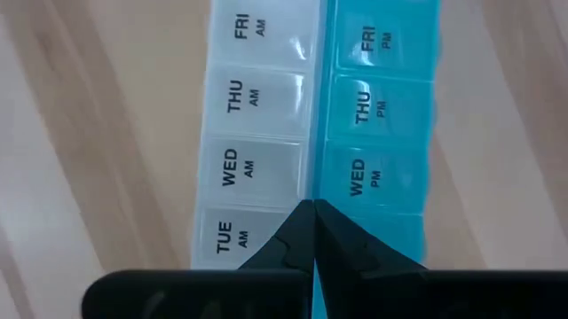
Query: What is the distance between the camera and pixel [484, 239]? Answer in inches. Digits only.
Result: 5.2
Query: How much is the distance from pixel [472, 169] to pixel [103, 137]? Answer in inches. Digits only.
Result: 6.4
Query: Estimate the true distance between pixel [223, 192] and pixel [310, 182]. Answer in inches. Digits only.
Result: 1.4
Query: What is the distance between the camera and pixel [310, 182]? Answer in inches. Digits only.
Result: 4.5
